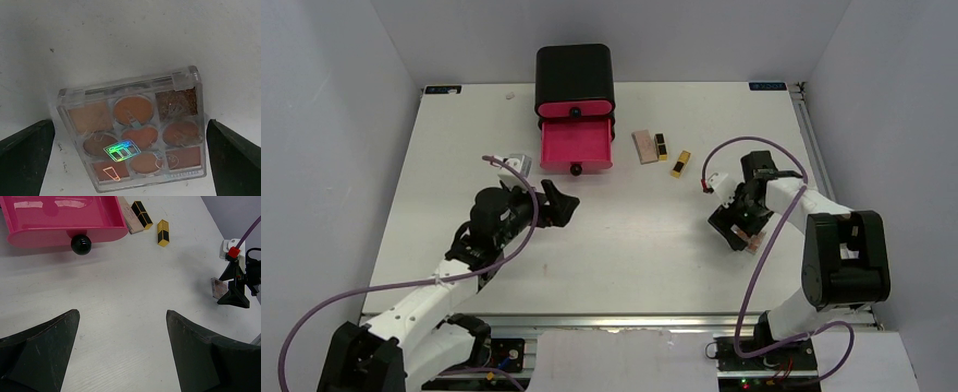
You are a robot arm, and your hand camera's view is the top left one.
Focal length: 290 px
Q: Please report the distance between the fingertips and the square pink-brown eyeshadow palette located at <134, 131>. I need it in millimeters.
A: Something like 4 millimeters.
